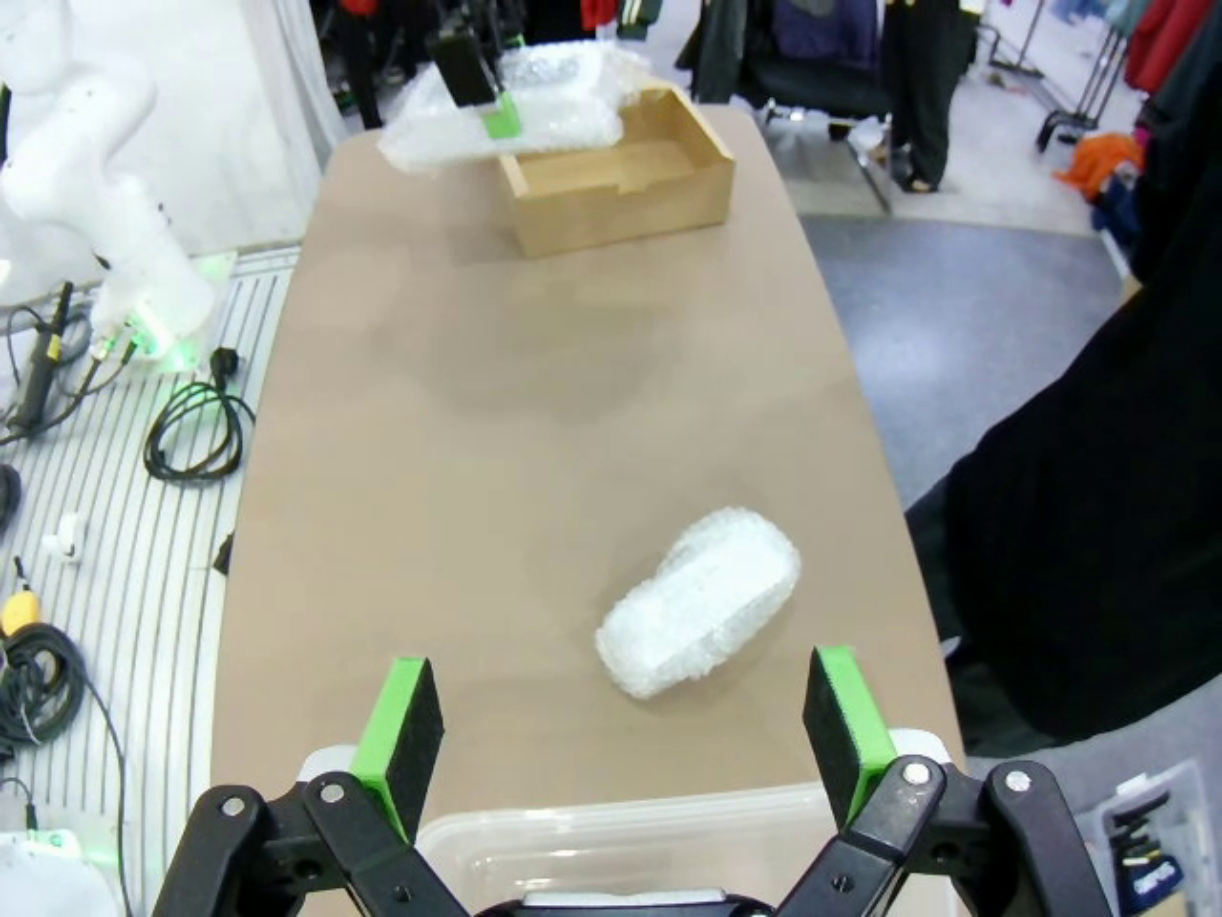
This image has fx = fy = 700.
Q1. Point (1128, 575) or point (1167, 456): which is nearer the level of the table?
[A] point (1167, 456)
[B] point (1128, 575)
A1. [B]

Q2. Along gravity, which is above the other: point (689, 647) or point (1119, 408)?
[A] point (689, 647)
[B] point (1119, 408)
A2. [B]

